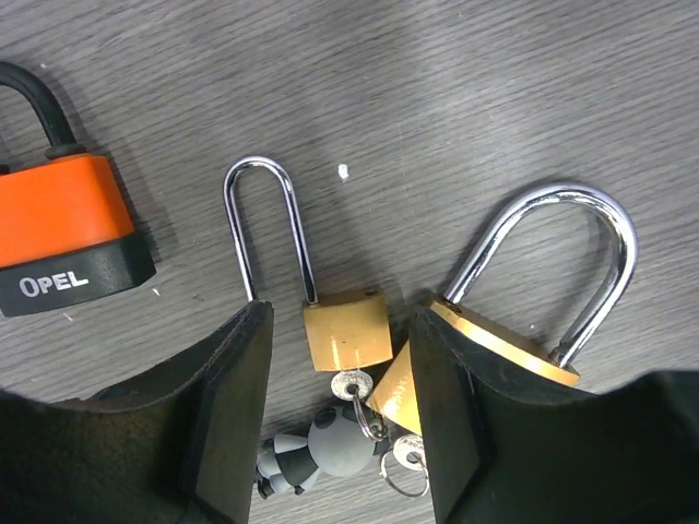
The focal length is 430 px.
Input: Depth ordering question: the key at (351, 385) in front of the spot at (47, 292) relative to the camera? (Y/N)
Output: N
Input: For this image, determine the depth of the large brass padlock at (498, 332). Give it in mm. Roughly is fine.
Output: 157 mm
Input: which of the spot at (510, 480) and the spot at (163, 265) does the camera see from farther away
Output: the spot at (163, 265)
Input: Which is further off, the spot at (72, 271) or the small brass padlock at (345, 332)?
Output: the small brass padlock at (345, 332)
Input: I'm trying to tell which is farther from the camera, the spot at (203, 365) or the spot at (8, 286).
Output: the spot at (8, 286)
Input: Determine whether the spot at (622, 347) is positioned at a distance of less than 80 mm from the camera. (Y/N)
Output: N
